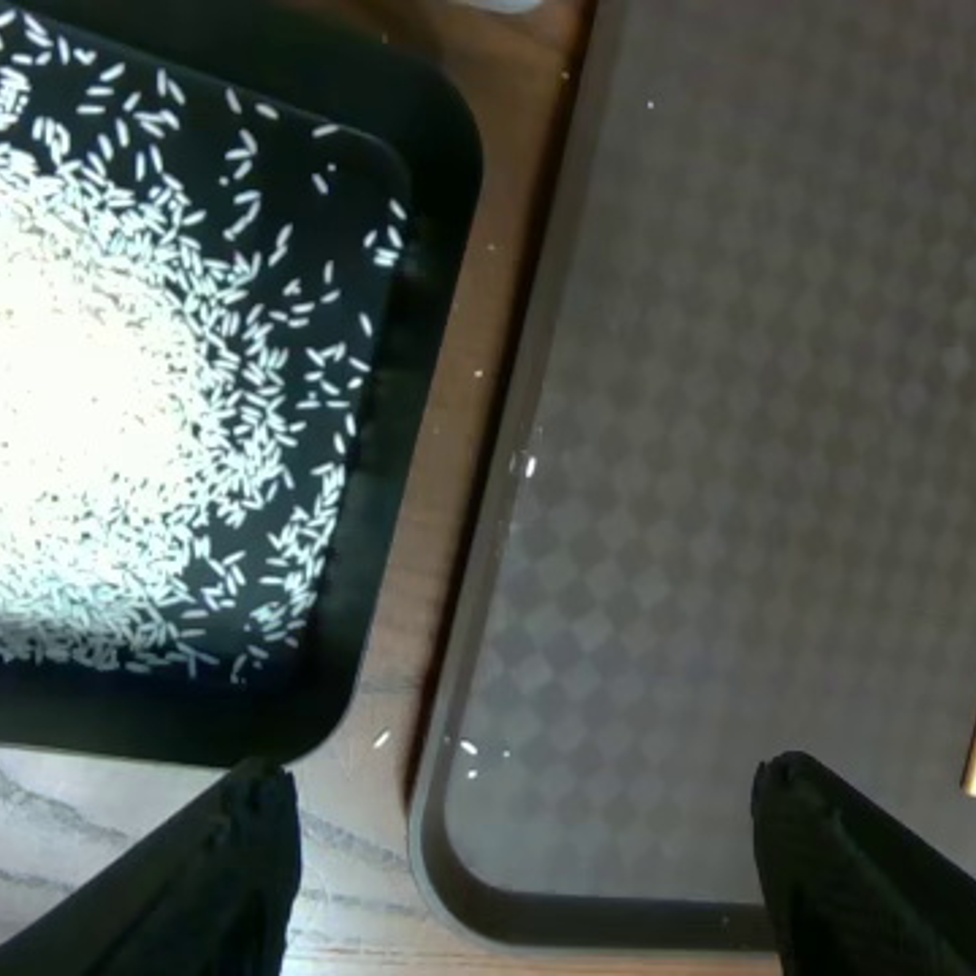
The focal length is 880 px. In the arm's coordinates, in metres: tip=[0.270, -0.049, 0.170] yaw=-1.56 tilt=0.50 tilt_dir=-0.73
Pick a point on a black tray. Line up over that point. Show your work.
Black tray: pixel (828, 147)
Going straight down, the gripper lands at: (306, 551)
Gap right in the image ≈ 0.177 m
Gap up in the image ≈ 0.133 m
Image right, in the arm's axes = (cos(yaw), sin(yaw)) = (cos(-1.56), sin(-1.56)) = (0.011, -1.000)
Image up, in the arm's axes = (-sin(yaw), cos(yaw)) = (1.000, 0.011)
Move = gap right × image right + gap up × image up = 0.177 × (0.011, -1.000) + 0.133 × (1.000, 0.011) = (0.135, -0.176) m
Target = tip + move = (0.270, -0.049) + (0.135, -0.176) = (0.405, -0.225) m
Distance to move = √(0.135² + (-0.176)²) = 0.222 m
Lined up before the move (within 0.02 m)? 0.222 ≥ 0.02, so no
